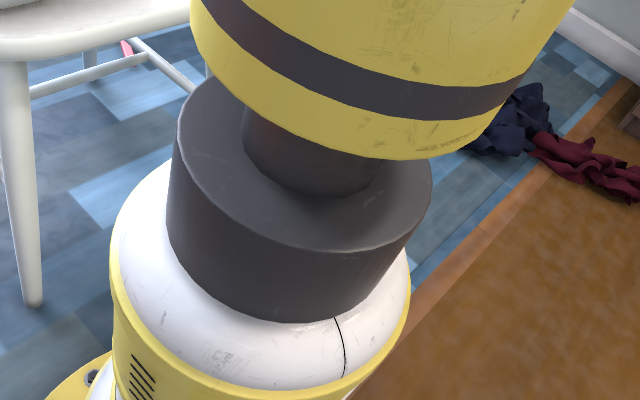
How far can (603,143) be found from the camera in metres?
1.595

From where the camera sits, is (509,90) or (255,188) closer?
(509,90)

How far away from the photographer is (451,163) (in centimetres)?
132.1

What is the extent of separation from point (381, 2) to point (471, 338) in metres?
0.968

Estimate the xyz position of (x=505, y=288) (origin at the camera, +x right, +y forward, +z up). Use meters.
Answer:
(0.384, 1.104, -0.183)

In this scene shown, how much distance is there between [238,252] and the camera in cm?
19.8

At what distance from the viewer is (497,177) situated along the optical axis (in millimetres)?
1338

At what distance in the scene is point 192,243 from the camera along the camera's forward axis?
0.215 meters

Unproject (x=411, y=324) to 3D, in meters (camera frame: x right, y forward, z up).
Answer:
(0.168, 0.977, -0.228)

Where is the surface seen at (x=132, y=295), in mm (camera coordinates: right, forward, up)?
(-83, 237, -43)

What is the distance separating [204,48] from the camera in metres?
0.158

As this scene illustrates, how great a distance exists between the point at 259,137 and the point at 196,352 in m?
0.096

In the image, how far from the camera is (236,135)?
0.215m

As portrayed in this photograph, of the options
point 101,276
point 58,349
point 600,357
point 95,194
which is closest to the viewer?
point 58,349

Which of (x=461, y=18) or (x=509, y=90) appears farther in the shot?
(x=509, y=90)

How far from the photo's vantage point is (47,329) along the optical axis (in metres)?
0.788

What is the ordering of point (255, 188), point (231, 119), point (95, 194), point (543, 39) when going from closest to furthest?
point (543, 39) < point (255, 188) < point (231, 119) < point (95, 194)

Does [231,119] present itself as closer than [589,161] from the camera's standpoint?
Yes

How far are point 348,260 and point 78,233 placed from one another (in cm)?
82.3

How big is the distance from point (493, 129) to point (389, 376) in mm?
724

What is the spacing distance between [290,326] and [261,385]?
28 mm

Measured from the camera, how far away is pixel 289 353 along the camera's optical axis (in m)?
0.227

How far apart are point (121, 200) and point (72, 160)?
0.129 meters
